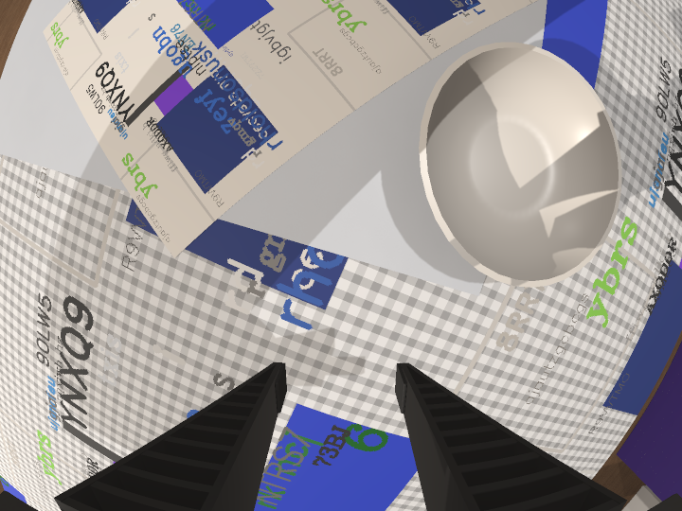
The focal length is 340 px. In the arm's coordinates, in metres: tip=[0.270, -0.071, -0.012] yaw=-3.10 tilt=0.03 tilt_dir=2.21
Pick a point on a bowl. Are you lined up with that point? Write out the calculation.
Bowl: at (520, 164)
Where the gripper would land: (339, 314)
Error right in the picture ≈ 0.094 m
Error up in the picture ≈ 0.080 m
Picture right, in the arm's axes = (cos(yaw), sin(yaw)) = (cos(-3.10), sin(-3.10)) = (-0.999, -0.042)
Picture up, in the arm's axes = (-sin(yaw), cos(yaw)) = (0.042, -0.999)
Move = error right × picture right + error up × picture up = 0.094 × (-0.999, -0.042) + 0.080 × (0.042, -0.999) = (-0.091, -0.084) m
Goal = tip + move = (0.270, -0.071) + (-0.091, -0.084) = (0.179, -0.155) m
Distance to move = √((-0.091)² + (-0.084)²) = 0.124 m
Lined up (within 0.02 m)? 0.124 ≥ 0.02, so no
